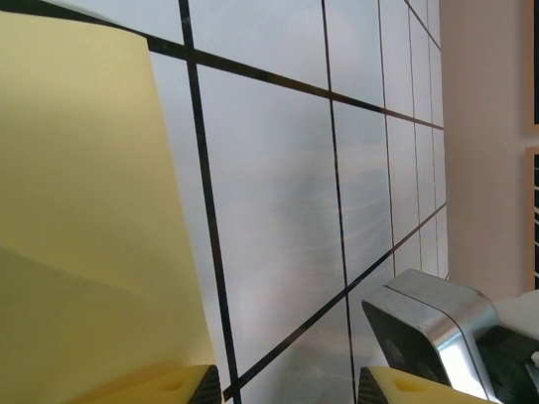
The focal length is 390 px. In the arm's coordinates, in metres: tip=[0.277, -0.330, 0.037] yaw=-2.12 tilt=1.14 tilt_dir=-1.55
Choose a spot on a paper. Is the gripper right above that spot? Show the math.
Paper: at (67, 199)
Going straight down, the gripper lands at: (196, 367)
Gap right in the image ≈ -0.039 m
Gap up in the image ≈ 0.042 m
Image right, in the arm's axes = (cos(yaw), sin(yaw)) = (cos(-2.12), sin(-2.12)) = (-0.522, -0.853)
Image up, in the arm's axes = (-sin(yaw), cos(yaw)) = (0.853, -0.522)
Move = gap right × image right + gap up × image up = -0.039 × (-0.522, -0.853) + 0.042 × (0.853, -0.522) = (0.056, 0.011) m
Target = tip + move = (0.277, -0.330) + (0.056, 0.011) = (0.333, -0.319) m
Length of the move = √(0.056² + 0.011²) = 0.057 m
Lined up (within 0.02 m)? 0.057 ≥ 0.02, so no
